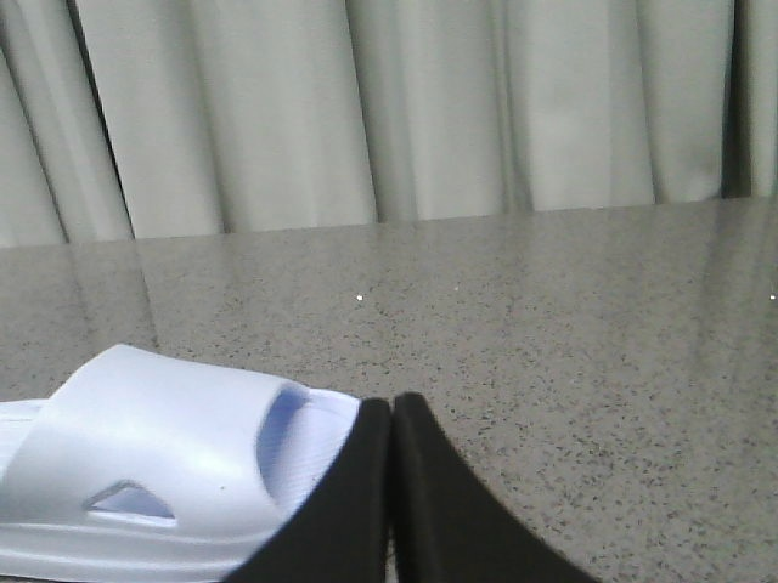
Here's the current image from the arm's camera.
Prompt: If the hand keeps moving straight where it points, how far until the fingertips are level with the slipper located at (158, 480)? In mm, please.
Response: 70 millimeters

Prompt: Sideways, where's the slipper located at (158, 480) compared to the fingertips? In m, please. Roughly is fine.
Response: 0.08 meters to the left

